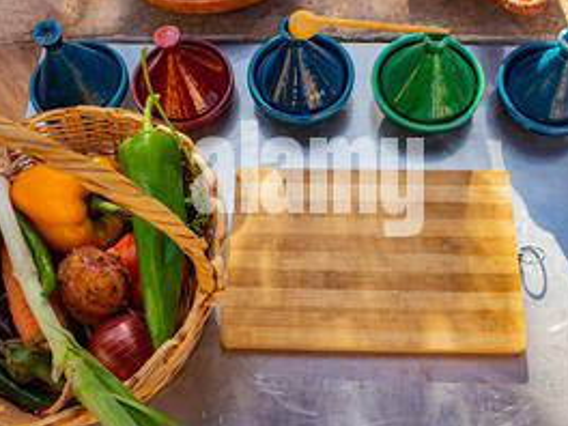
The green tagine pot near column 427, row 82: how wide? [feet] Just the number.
0.5
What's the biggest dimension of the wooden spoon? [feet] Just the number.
0.7
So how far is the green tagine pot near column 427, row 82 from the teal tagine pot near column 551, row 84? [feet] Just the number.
0.5
